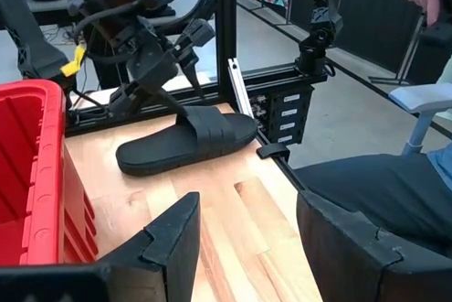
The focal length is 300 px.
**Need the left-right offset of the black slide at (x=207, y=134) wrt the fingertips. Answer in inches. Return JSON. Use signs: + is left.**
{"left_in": 1.4}

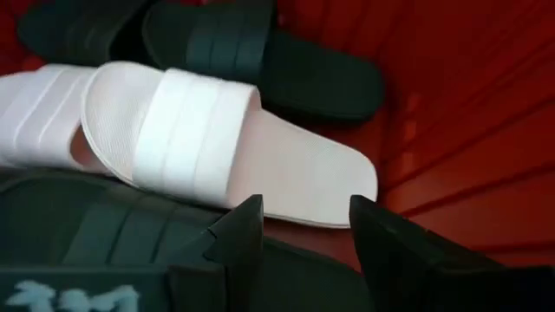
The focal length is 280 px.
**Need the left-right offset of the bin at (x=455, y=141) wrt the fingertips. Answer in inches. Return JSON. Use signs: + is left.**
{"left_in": -4.7}

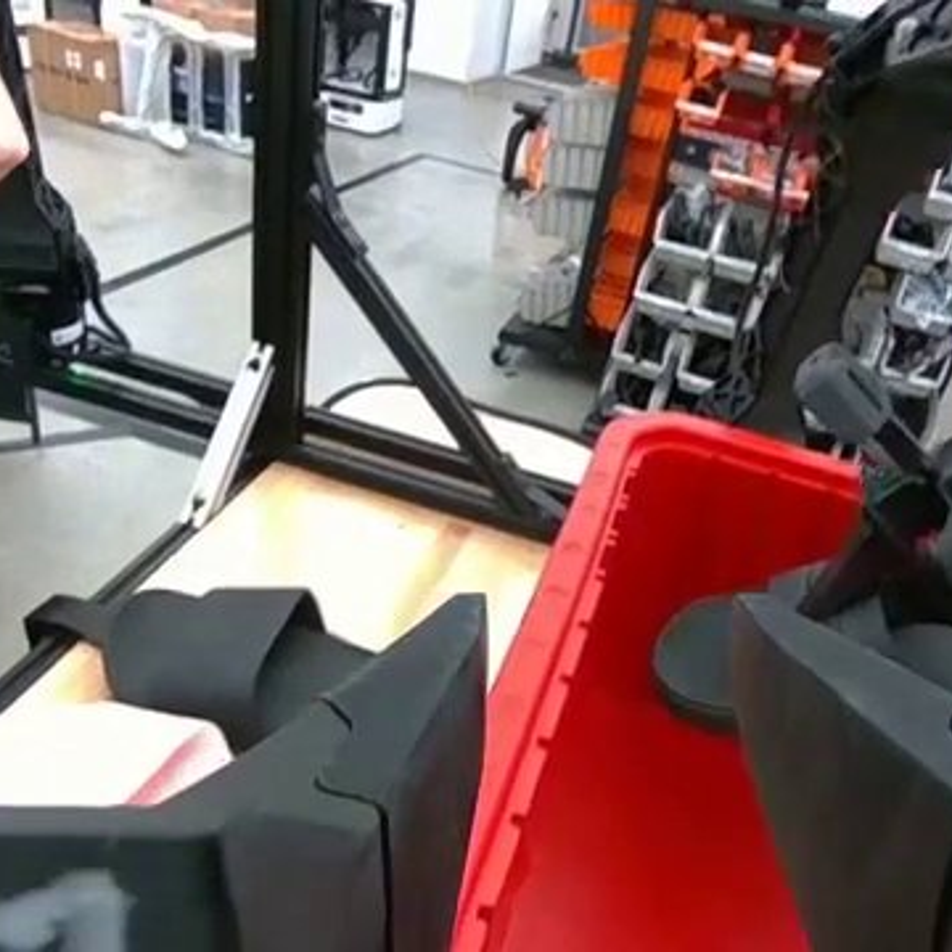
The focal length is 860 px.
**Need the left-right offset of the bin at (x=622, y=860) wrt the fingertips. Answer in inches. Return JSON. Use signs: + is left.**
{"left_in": -1.6}

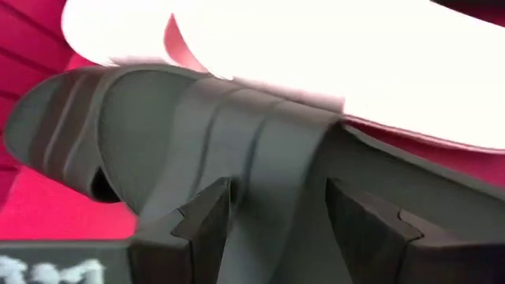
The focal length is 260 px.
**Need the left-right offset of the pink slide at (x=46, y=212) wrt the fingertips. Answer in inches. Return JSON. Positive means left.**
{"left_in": 7.1}

